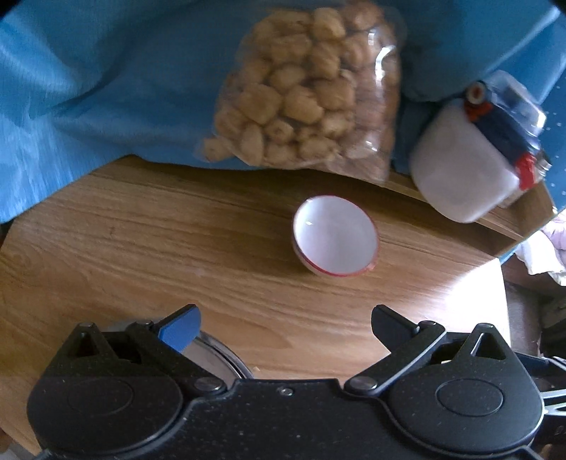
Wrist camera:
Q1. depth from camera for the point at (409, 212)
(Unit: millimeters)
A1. About 331 mm.

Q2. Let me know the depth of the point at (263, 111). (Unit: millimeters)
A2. Estimated at 174 mm.

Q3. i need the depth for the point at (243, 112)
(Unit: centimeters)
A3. 17.7 cm from the camera.

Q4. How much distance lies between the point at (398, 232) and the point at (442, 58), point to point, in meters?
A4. 0.212 m

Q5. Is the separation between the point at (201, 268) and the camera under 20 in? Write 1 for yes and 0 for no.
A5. 1

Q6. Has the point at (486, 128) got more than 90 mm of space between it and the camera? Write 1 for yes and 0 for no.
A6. 1

